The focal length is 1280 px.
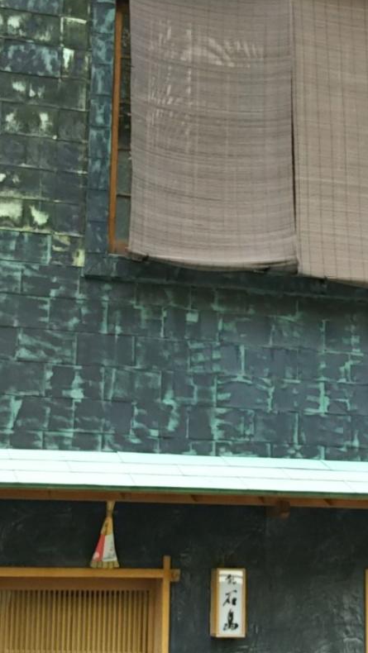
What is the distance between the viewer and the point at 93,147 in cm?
1025

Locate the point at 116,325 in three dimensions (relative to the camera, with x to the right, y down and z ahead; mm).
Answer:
(-529, -10, 10093)

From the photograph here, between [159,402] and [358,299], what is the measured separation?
6.28 feet

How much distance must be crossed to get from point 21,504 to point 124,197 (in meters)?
2.59

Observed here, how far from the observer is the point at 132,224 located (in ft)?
32.9

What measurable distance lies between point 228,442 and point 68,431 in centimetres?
127

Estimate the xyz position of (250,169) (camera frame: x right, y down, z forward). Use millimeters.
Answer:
(542, -1281, 10482)

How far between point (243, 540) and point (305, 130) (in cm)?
339

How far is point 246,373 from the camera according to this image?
1028 centimetres

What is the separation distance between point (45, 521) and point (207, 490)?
1.49 meters

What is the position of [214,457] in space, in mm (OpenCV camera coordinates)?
(239, 1018, 9987)

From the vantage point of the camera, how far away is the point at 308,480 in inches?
370

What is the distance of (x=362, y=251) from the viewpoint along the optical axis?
10.5 meters

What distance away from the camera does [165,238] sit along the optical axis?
33.1ft

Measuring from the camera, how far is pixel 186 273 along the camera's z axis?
10256 millimetres

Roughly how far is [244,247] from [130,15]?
210cm

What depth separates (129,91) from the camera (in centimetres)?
1050

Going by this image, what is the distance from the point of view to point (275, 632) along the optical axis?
33.1ft
